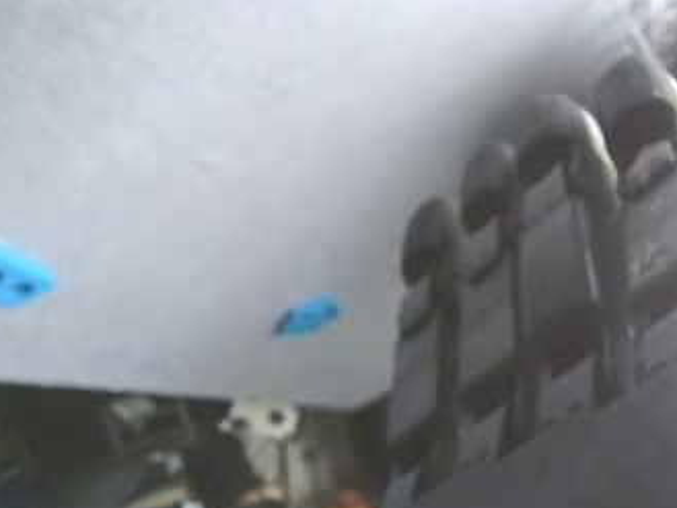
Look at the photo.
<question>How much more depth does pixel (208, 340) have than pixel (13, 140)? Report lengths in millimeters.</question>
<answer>233 mm</answer>
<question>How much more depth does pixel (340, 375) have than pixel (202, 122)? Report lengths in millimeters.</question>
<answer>449 mm</answer>
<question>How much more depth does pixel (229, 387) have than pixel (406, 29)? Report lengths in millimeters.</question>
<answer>306 mm</answer>
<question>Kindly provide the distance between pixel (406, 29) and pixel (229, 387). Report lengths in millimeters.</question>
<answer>395 mm</answer>
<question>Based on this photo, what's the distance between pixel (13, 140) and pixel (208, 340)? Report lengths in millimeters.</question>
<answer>254 mm</answer>
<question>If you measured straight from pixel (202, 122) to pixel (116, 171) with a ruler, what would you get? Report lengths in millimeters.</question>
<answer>41 mm</answer>
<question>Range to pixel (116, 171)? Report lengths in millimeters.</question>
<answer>310 mm</answer>
